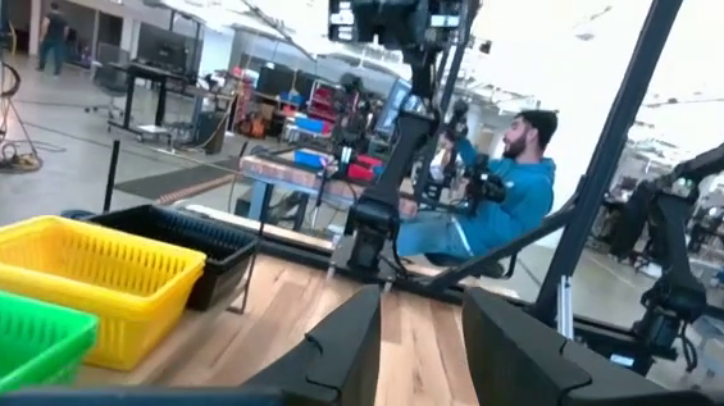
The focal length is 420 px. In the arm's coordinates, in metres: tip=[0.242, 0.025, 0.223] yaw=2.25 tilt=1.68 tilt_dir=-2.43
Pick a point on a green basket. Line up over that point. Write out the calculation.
Green basket: pixel (36, 334)
Going straight down, the gripper lands: below the picture
Offset right in the picture: about -0.210 m
Offset up in the picture: about 0.135 m
Picture right, in the arm's axes = (cos(yaw), sin(yaw)) = (cos(2.25), sin(2.25)) = (-0.628, 0.778)
Picture up, in the arm's axes = (-sin(yaw), cos(yaw)) = (-0.778, -0.628)
Move = offset right * picture right + offset up * picture up = -0.210 * (-0.628, 0.778) + 0.135 * (-0.778, -0.628) = (0.027, -0.248) m
Target = tip + move = (0.242, 0.025) + (0.027, -0.248) = (0.269, -0.223) m
Length of the move = sqrt(0.027^2 + (-0.248)^2) = 0.249 m
Lined up before the move (within 0.02 m)? 0.249 >= 0.02, so no
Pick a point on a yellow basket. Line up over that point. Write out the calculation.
Yellow basket: pixel (113, 274)
Going straight down, the gripper lands: below the picture
Offset right in the picture: about -0.249 m
Offset up in the picture: about 0.272 m
Picture right, in the arm's axes = (cos(yaw), sin(yaw)) = (cos(2.25), sin(2.25)) = (-0.628, 0.778)
Picture up, in the arm's axes = (-sin(yaw), cos(yaw)) = (-0.778, -0.628)
Move = offset right * picture right + offset up * picture up = -0.249 * (-0.628, 0.778) + 0.272 * (-0.778, -0.628) = (-0.055, -0.365) m
Target = tip + move = (0.242, 0.025) + (-0.055, -0.365) = (0.187, -0.340) m
Length of the move = sqrt((-0.055)^2 + (-0.365)^2) = 0.369 m
Lined up before the move (within 0.02 m)? 0.369 >= 0.02, so no
